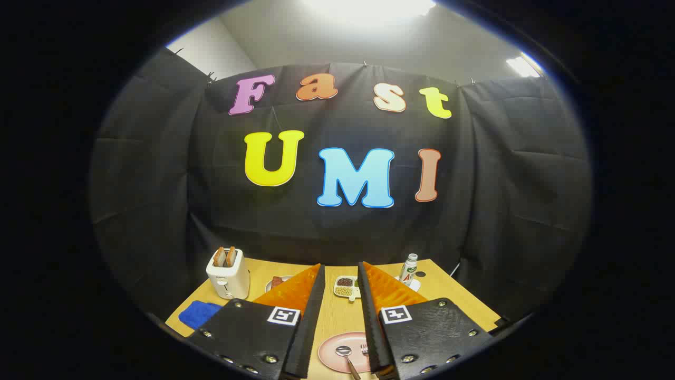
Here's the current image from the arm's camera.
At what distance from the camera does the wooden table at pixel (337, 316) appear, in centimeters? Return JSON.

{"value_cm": 42.6}

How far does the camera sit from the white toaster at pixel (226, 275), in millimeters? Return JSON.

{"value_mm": 385}

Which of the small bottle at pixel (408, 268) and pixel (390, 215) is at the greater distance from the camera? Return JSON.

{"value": "pixel (390, 215)"}

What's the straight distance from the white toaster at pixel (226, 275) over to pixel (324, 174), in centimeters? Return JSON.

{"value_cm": 60.3}

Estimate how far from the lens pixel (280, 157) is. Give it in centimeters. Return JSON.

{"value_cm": 70.5}

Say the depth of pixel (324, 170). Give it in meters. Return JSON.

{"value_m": 0.727}

